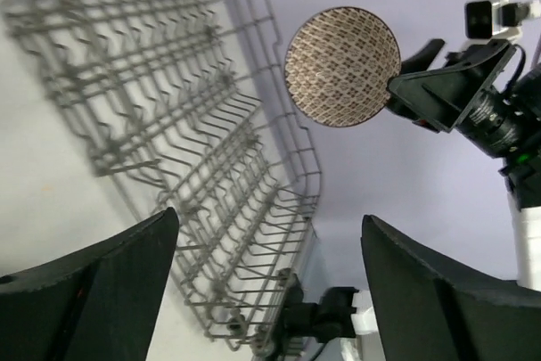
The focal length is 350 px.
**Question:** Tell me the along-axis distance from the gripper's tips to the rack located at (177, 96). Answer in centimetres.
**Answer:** 32.2 centimetres.

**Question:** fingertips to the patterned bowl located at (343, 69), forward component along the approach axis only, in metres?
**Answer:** 0.210 metres.

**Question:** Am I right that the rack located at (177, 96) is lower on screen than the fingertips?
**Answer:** No.

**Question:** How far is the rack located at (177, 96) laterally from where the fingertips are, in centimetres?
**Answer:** Left 14.7 centimetres.

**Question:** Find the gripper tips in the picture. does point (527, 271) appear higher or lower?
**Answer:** Lower.

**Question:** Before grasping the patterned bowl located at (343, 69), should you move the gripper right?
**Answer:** Yes.

